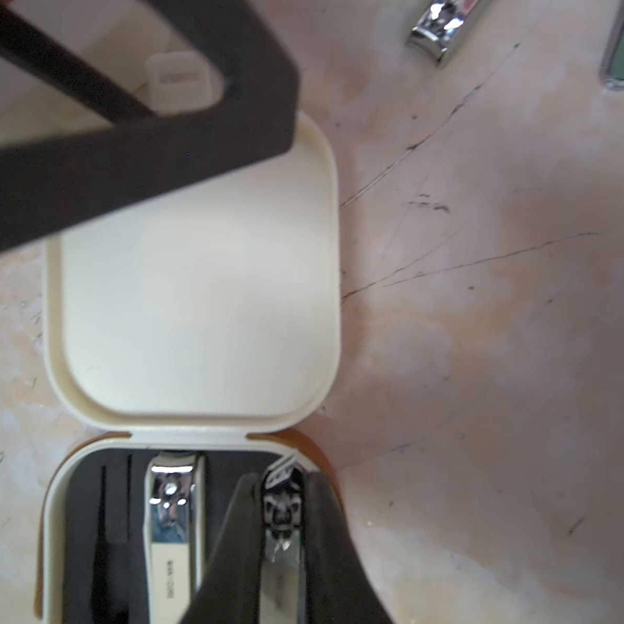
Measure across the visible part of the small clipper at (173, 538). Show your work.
Actual size ≈ 2.2 cm
Opposite edges: (144, 538), (203, 538)
Apparent size = 203 − 144 = 59 px
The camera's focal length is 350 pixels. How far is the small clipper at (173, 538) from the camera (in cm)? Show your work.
Distance = focal length × actual size ÷ apparent size = 350 × 2.2 ÷ 59 = 13.1 cm
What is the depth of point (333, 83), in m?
0.146
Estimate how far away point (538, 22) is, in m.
0.142
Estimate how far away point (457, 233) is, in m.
0.139
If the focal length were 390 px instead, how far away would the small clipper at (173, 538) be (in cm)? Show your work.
Distance = focal length × actual size ÷ apparent size = 390 × 2.2 ÷ 59 = 14.5 cm
